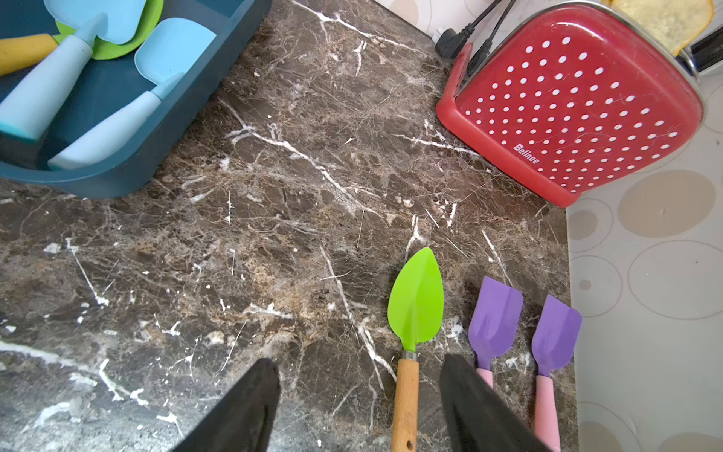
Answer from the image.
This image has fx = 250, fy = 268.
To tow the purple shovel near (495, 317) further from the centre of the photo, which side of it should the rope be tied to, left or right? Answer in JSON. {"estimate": "right"}
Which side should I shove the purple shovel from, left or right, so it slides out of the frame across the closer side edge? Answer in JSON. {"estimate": "left"}
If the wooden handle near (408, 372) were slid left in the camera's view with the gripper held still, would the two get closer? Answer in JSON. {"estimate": "yes"}
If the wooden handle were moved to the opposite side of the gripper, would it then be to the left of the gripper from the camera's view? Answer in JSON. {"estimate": "yes"}
